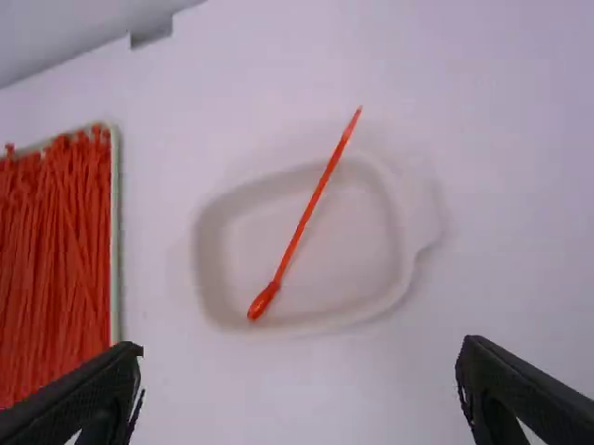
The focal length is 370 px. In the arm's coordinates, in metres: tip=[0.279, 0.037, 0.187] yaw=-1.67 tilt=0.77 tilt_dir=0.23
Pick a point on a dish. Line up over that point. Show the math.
Dish: at (413, 223)
Going straight down, the gripper lands at: (382, 336)
Offset right in the picture ≈ 0.033 m
Offset up in the picture ≈ 0.086 m
Picture right, in the arm's axes = (cos(yaw), sin(yaw)) = (cos(-1.67), sin(-1.67)) = (-0.099, -0.995)
Picture up, in the arm's axes = (-sin(yaw), cos(yaw)) = (0.995, -0.099)
Move = offset right × picture right + offset up × picture up = 0.033 × (-0.099, -0.995) + 0.086 × (0.995, -0.099) = (0.082, -0.041) m
Target = tip + move = (0.279, 0.037) + (0.082, -0.041) = (0.361, -0.004) m
Distance to move = √(0.082² + (-0.041)²) = 0.092 m
Already lined up (within 0.02 m)? 0.092 ≥ 0.02, so no
